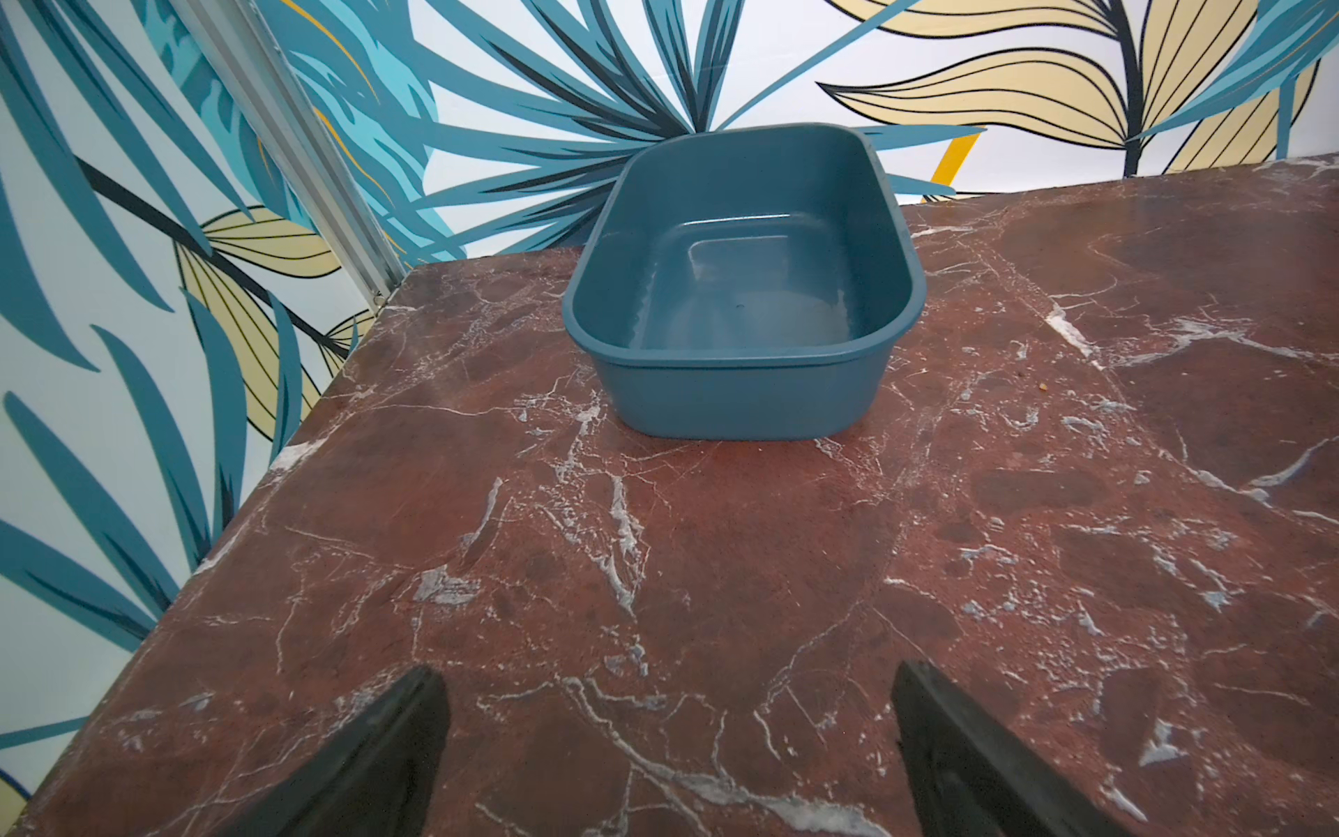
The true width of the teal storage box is 0.163 meters.
